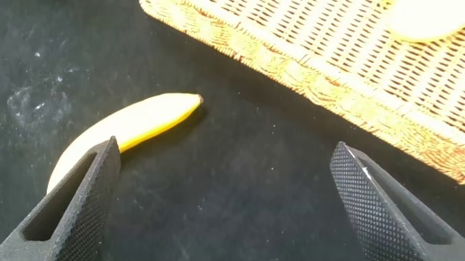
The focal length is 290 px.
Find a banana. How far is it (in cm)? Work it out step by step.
Position in the image: (138, 121)
Edges: (55, 166), (194, 93)
Apparent size = sqrt((194 - 55)^2 + (166 - 93)^2) = 157 px
True size ≈ 14.6 cm
Depth = focal length * true size / apparent size = 290 * 14.6 / 157 = 27.0 cm
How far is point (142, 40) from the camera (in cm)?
30.1
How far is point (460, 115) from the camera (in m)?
0.251
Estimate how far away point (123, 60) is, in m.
0.302
